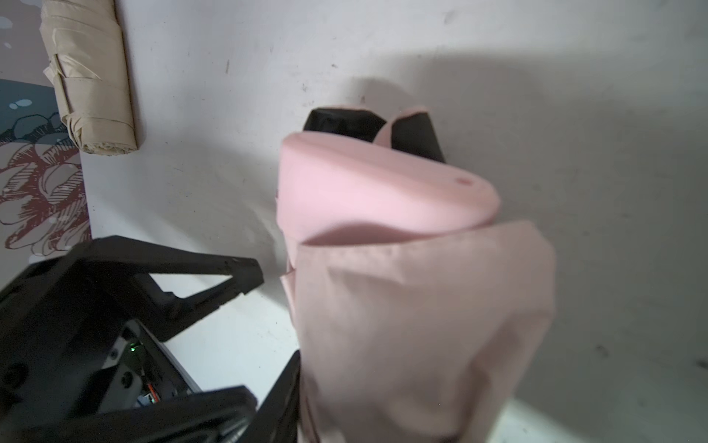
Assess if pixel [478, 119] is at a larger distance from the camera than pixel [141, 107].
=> No.
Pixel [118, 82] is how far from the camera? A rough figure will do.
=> I'd say 233 millimetres.
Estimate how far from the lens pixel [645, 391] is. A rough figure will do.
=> Around 72 millimetres.
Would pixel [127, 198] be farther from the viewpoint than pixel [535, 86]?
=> Yes.
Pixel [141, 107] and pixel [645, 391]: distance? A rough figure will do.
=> Estimated: 369 millimetres.
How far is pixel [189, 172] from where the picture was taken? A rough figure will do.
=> It's about 204 millimetres away.
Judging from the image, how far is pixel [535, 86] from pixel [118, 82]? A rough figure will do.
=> It's about 329 millimetres.
